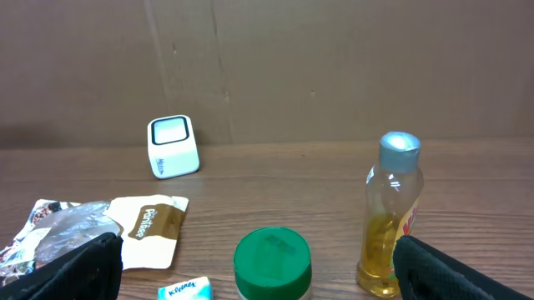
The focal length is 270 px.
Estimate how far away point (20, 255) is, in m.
0.317
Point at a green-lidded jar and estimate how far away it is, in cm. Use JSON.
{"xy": [273, 254], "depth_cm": 22.6}
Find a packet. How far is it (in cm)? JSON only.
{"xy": [143, 219], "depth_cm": 37.5}
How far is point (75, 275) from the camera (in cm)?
7.1
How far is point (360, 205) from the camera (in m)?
0.407
